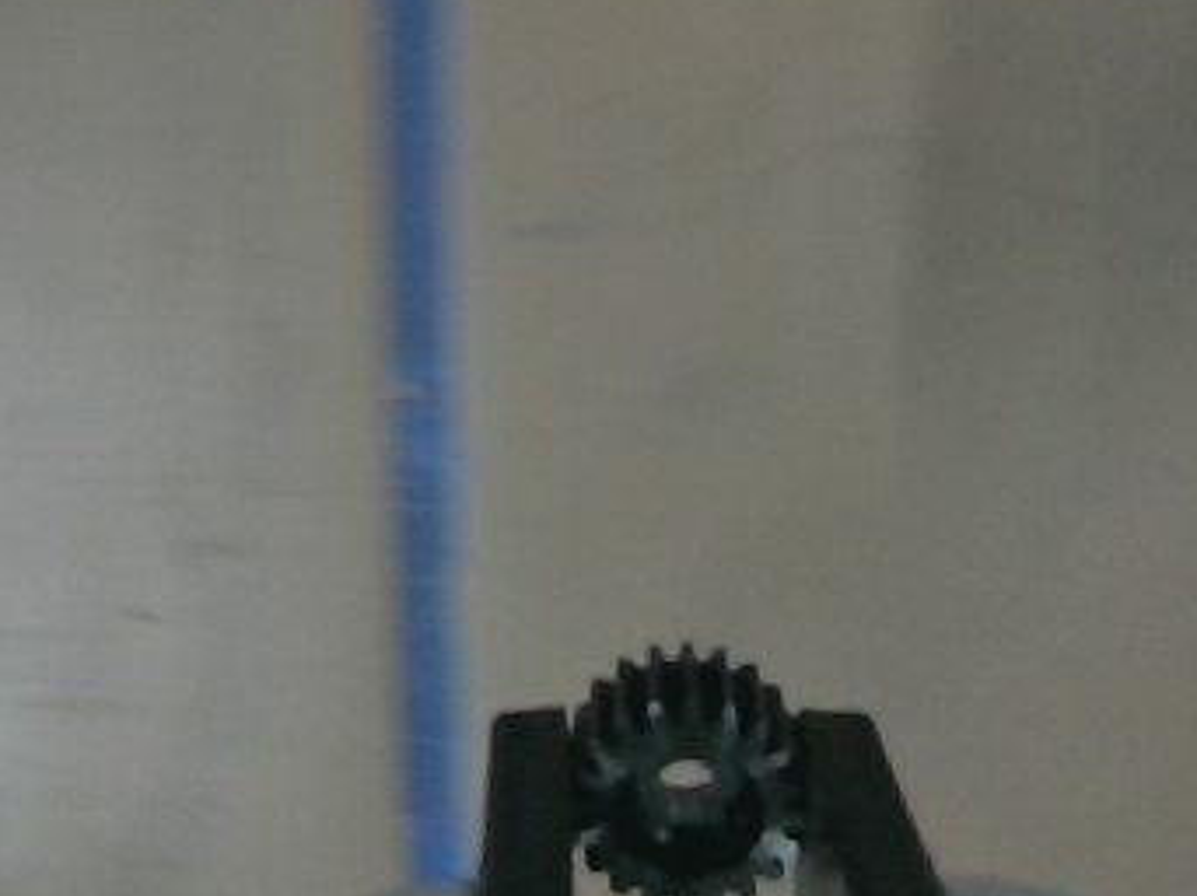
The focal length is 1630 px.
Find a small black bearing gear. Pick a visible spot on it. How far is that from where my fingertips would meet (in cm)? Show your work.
Where the fingertips would meet: pixel (680, 817), depth ~ 16.0 cm
Small black bearing gear: pixel (687, 792), depth ~ 14.9 cm
Forward = object depth - fingertip depth = 14.9 - 16.0 = -1.1 cm
Right of the fingertips ~ 0.0 cm
Down from the fingertips ~ -0.6 cm
Straight-line distance = sqrt(forward**2 + right**2 + down**2) = sqrt((-1.1)**2 + 0.0**2 + (-0.6)**2) = 1.3 cm
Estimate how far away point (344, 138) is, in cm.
23.6
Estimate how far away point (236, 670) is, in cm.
24.9
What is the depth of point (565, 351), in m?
0.240
